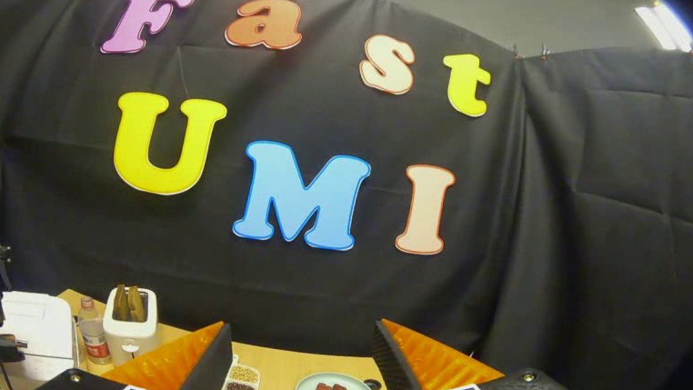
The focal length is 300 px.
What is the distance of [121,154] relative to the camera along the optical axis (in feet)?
2.005

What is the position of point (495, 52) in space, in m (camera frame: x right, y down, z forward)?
(0.631, -0.653, 0.942)

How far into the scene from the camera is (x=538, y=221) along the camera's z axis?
0.833 meters

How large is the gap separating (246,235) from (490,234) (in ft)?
2.619

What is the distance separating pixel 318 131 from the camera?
0.771 meters

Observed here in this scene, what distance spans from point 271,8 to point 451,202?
883 mm

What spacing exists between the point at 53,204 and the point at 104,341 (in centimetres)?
51.1

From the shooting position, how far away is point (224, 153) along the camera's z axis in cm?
71.1

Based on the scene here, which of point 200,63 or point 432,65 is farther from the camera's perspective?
point 432,65

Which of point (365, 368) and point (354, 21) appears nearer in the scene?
point (365, 368)

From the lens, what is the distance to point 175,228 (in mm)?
687

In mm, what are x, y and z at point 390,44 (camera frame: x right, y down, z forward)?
(159, -543, 813)

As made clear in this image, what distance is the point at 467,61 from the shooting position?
2.940 feet

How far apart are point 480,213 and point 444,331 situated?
0.486m

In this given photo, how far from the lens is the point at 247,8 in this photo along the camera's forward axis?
0.686m

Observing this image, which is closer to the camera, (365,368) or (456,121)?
(365,368)

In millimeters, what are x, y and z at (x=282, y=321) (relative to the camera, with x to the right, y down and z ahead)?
(-180, 428, 782)

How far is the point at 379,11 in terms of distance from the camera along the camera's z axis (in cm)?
80.4

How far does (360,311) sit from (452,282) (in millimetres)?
329

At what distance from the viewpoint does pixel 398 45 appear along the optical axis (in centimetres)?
82.1

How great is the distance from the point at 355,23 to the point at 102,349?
3.978 ft
